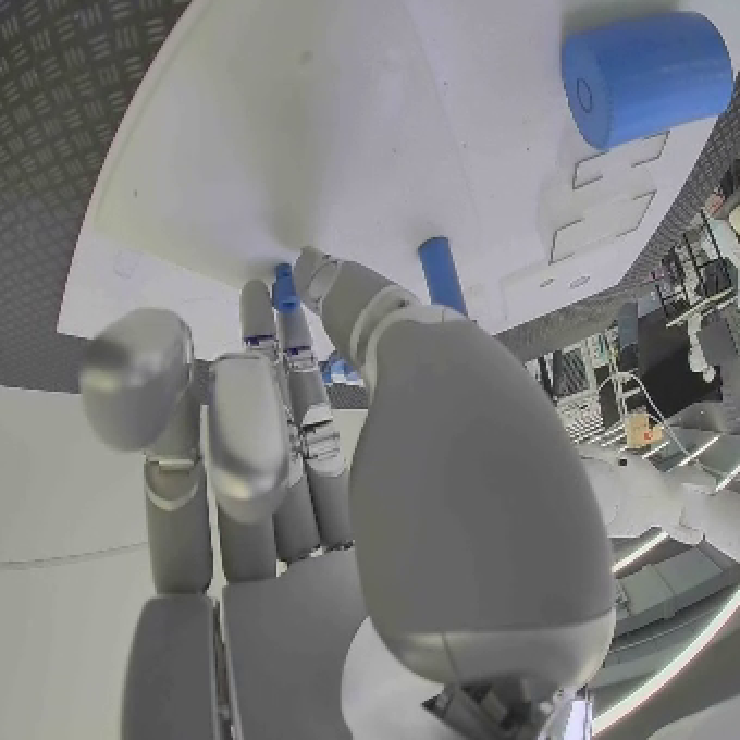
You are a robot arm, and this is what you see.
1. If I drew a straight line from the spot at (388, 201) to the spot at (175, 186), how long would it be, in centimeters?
It's about 8.9 cm.
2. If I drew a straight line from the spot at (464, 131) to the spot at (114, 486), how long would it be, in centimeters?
It's about 123.1 cm.
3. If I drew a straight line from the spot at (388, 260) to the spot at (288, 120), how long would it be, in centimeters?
It's about 9.6 cm.
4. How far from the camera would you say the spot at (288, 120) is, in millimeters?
80 mm.
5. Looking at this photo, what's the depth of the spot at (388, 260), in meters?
0.167 m or so.
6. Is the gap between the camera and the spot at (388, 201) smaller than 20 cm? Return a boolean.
True
